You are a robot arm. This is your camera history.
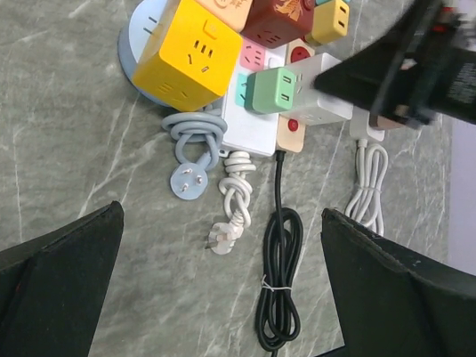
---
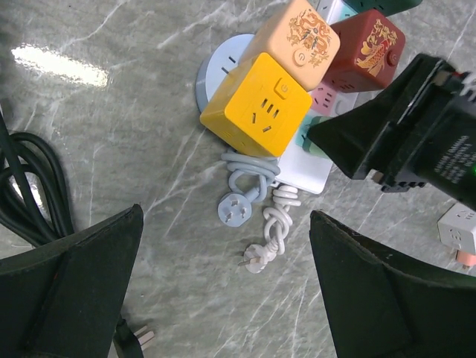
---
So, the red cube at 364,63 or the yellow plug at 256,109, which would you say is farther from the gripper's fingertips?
the red cube
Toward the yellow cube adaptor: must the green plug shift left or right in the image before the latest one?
left
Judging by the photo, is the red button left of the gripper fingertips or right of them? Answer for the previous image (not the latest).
right
